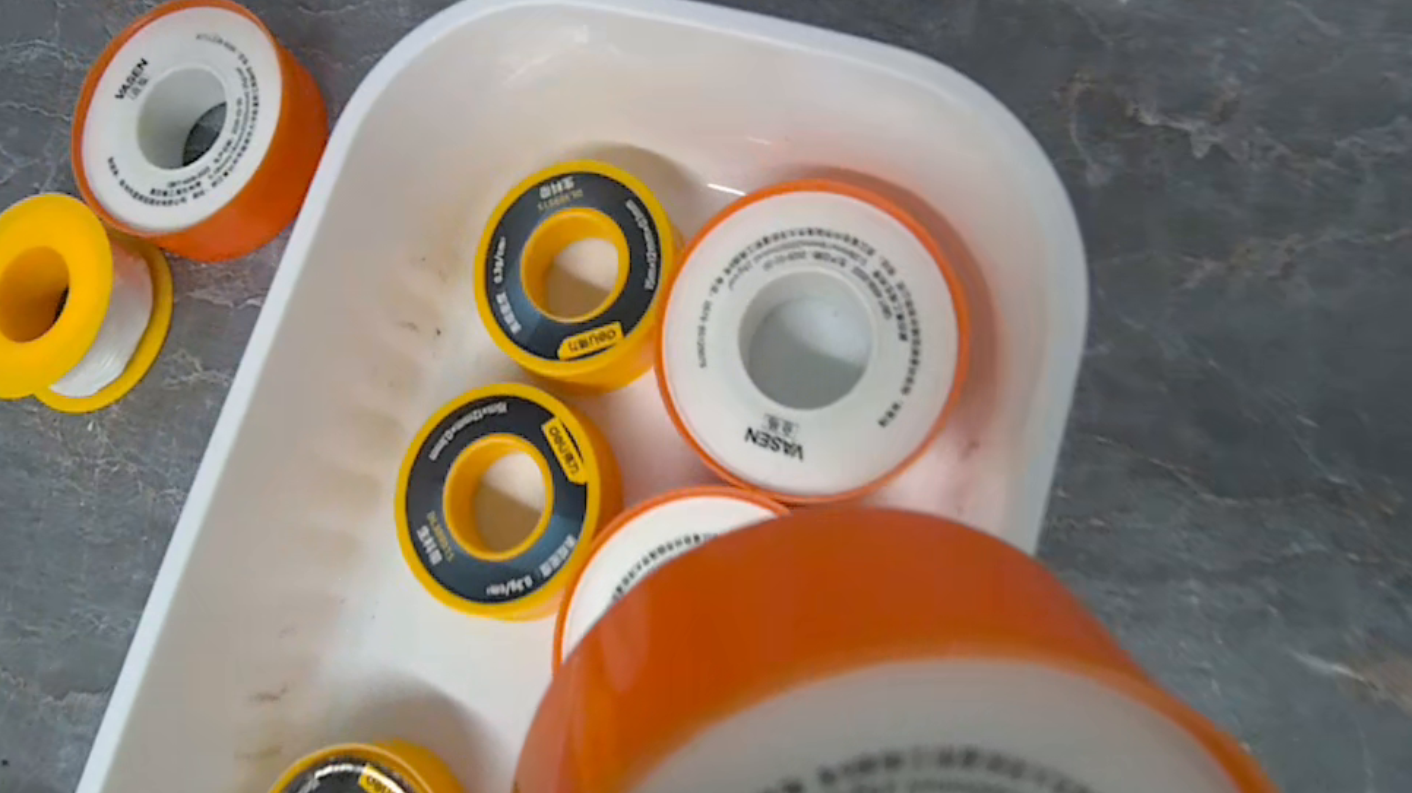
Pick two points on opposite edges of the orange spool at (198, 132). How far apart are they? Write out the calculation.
Actual size ≈ 6.9 cm
Edge pixels: (149, 239), (252, 15)
Apparent size = √((252 - 149)² + (239 - 15)²) = 247 px
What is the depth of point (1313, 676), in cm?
21.3
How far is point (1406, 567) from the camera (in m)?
0.214
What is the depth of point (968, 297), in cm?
22.1
